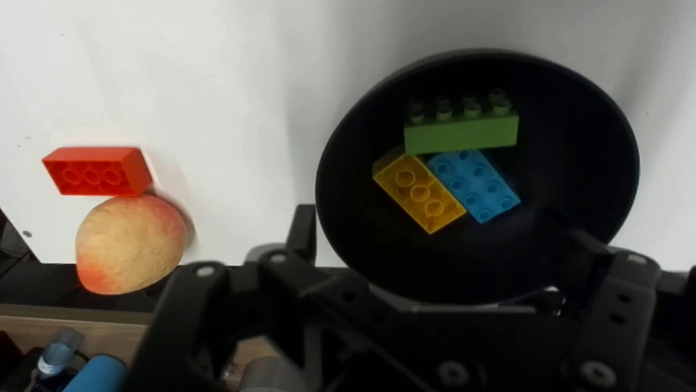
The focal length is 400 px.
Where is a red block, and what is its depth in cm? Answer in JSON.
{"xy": [98, 171], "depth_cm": 29.4}
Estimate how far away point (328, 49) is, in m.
0.243
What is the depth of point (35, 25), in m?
0.255
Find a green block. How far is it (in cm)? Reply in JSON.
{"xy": [462, 133], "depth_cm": 21.7}
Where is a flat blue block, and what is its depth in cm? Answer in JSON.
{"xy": [476, 185], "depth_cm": 25.1}
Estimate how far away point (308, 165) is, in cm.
29.5
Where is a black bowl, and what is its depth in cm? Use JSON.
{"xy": [587, 164], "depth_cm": 22.2}
